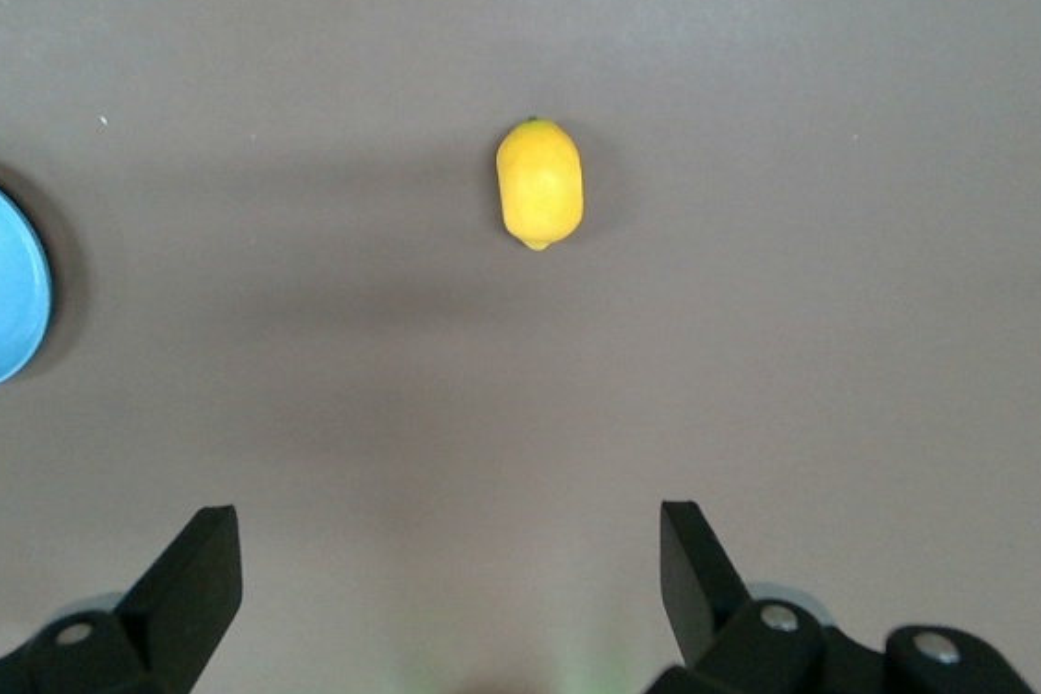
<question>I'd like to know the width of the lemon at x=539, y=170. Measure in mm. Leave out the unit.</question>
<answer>54</answer>
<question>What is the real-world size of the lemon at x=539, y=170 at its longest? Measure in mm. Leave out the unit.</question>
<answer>87</answer>
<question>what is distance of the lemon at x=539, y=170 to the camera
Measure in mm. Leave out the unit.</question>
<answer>475</answer>
